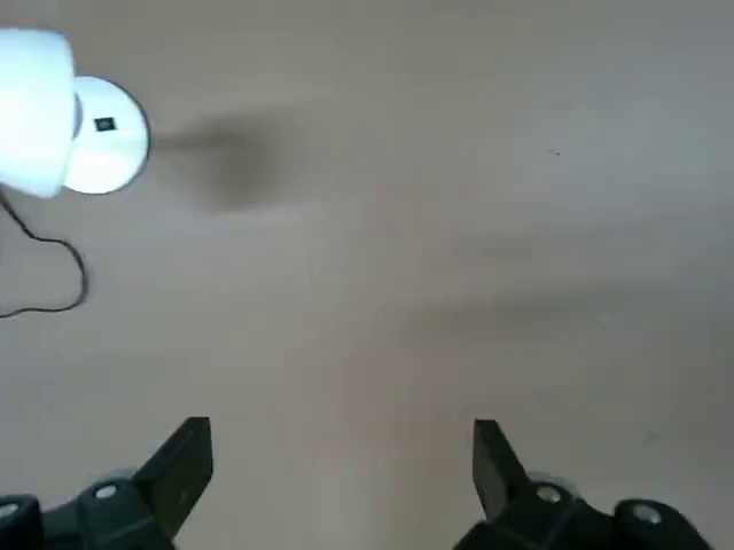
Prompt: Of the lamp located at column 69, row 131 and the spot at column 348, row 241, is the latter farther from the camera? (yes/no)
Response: yes

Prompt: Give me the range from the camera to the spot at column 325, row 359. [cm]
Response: It's roughly 58.8 centimetres from the lens.

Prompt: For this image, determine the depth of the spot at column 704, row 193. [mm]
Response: It's 546 millimetres away.

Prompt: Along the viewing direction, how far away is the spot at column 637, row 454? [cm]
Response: The camera is 59.8 centimetres from the spot at column 637, row 454.

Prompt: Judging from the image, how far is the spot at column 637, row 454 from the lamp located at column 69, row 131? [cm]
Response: My estimate is 72.1 centimetres.

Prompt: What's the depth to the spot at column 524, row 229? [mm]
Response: Looks like 560 millimetres.

